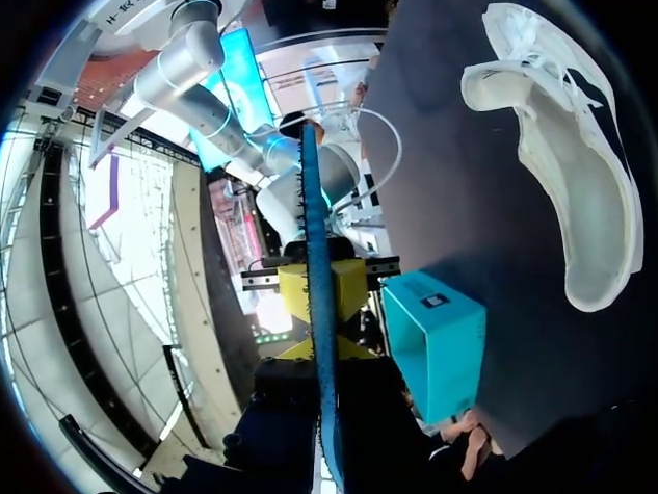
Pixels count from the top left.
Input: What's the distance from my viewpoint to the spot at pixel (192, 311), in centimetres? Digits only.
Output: 457.3
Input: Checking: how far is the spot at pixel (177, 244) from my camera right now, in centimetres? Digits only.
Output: 463.3
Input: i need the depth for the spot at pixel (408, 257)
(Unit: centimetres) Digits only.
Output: 76.2
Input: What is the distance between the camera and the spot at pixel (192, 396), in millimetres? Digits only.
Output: 3979
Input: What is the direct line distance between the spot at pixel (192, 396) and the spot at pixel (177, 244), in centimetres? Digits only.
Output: 408.2
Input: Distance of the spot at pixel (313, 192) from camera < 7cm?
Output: nope
